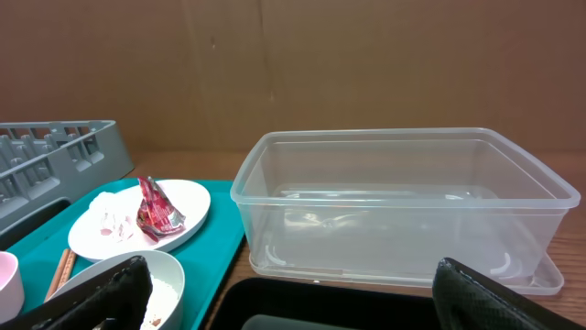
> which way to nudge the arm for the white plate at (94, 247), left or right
left
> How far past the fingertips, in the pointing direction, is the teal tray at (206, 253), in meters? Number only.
0.218
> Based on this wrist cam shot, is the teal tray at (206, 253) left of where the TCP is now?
yes
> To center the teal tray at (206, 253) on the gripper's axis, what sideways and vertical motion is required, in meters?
left: 0.106, down: 0.185
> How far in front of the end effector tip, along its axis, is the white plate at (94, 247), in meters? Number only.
0.226
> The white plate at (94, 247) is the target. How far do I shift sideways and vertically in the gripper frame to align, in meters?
left: 0.253, down: 0.183
